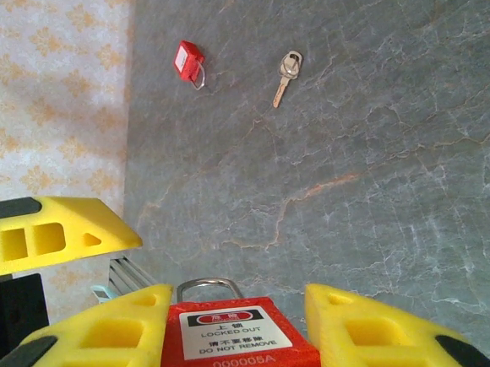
One person says the small metal key located at (x=289, y=67) is left of the red padlock located at (x=190, y=59) in the camera view; another says right. Which word did the mistaken person use: left or right?
A: right
B: left
B
Quick one, camera's view: which side of the red padlock located at (x=190, y=59) is closer to the gripper, left or right?
A: left
B: right
B
Sideways bump of the small metal key located at (x=289, y=67) with the gripper: trailing edge is left or right, camera view?
A: right
B: left
B
